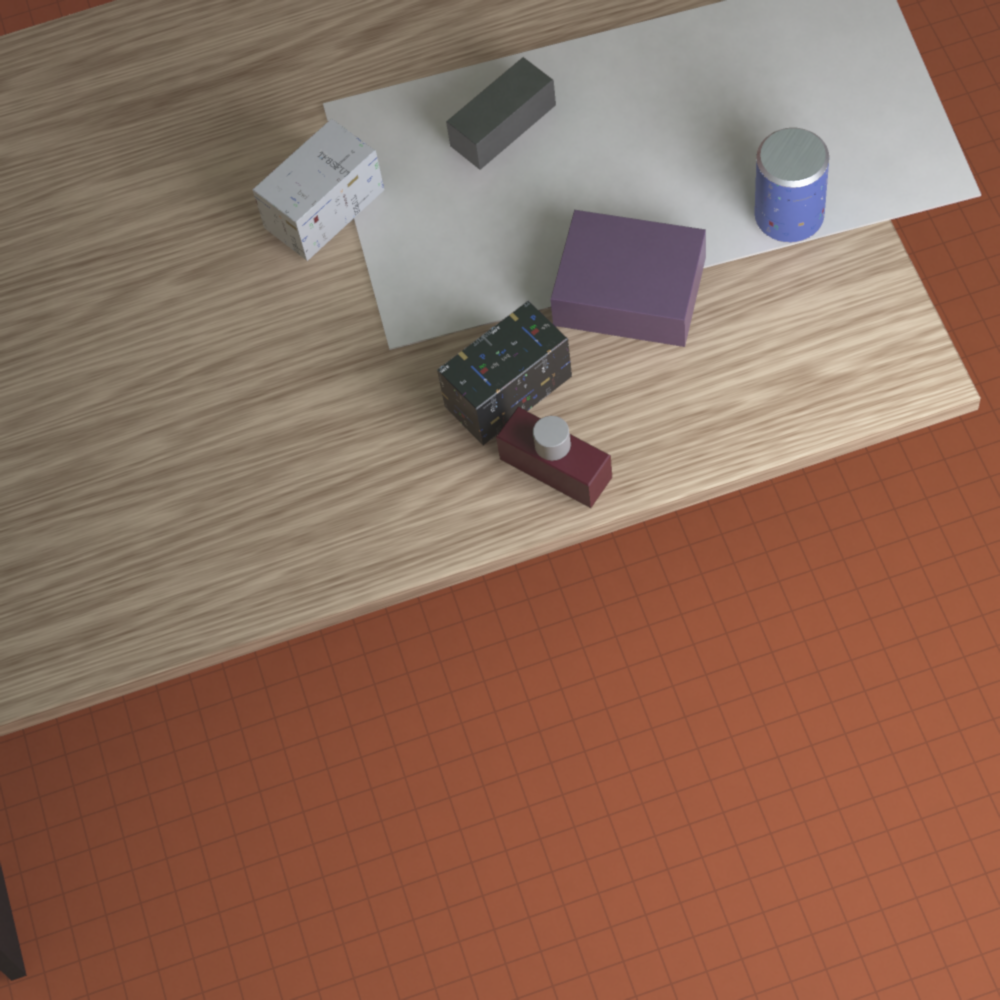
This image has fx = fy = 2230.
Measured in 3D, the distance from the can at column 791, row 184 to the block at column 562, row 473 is thirty-eight centimetres.
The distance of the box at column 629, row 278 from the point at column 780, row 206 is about seventeen centimetres.
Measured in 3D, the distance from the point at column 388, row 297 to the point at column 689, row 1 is fifty centimetres.
